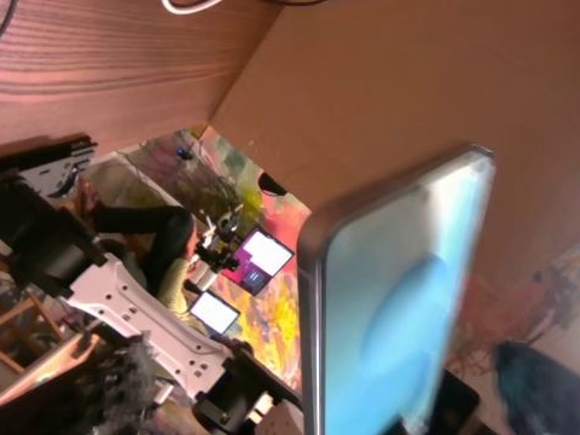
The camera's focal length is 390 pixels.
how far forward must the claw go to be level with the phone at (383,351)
2.1 centimetres

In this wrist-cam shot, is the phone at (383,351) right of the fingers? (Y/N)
Y

